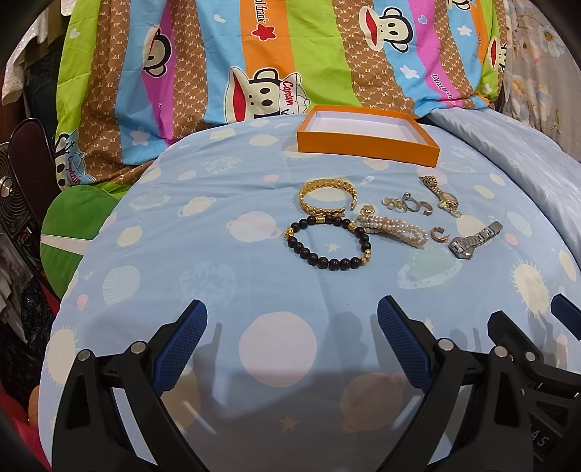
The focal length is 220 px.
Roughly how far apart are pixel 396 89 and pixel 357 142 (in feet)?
1.262

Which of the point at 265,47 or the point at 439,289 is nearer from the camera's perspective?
the point at 439,289

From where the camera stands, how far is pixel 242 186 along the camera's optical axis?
0.253 m

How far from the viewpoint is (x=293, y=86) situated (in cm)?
48.4

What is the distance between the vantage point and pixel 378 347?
0.378 ft

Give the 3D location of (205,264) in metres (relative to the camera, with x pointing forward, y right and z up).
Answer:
(0.174, -0.070, -0.023)

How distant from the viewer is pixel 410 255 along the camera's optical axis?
162 mm

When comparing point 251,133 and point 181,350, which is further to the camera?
point 251,133

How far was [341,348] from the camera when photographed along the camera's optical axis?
11.9 cm

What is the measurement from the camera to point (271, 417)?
0.302 ft

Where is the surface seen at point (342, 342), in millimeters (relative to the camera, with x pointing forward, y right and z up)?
(122, 32, -64)

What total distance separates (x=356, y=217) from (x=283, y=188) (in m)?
0.088

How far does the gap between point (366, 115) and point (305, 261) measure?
40.1 cm

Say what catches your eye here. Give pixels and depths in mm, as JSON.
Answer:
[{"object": "bed", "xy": [217, 236], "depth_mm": 196}, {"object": "orange box", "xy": [367, 139], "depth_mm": 270}]

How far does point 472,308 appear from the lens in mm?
119

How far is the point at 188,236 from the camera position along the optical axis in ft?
0.655

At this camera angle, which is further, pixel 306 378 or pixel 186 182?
pixel 186 182
